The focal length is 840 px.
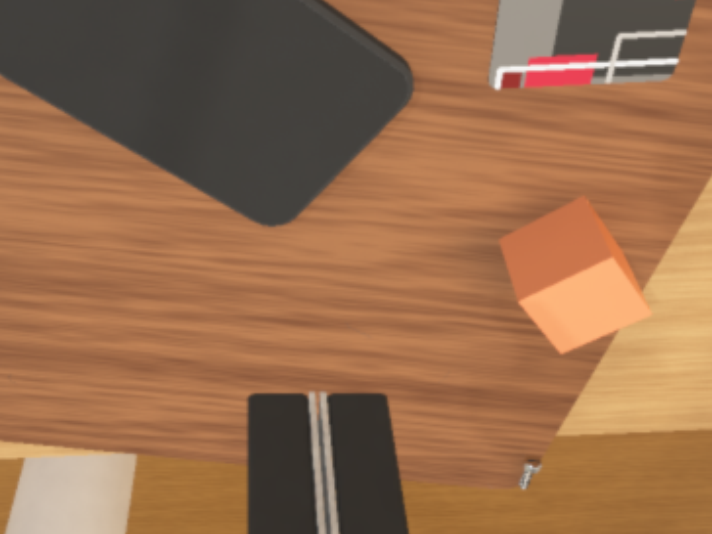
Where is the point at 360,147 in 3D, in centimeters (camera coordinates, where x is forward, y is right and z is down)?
(26.6, 0.1, -3.7)

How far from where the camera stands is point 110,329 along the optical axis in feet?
1.06

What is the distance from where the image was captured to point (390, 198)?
290mm

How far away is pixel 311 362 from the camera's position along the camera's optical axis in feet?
1.13

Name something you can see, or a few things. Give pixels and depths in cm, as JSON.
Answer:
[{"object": "phone", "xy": [124, 4], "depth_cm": 22.6}, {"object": "bolt", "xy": [529, 468], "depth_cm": 38.9}, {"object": "cube", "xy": [572, 276], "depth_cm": 27.7}]

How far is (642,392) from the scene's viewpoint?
0.37m

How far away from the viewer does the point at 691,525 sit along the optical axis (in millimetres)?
1976

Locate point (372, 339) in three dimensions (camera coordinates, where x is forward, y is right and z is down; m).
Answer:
(0.336, 0.005, 0.029)

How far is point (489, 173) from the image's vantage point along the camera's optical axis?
28.6 cm

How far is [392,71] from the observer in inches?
9.79

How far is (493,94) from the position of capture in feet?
0.88
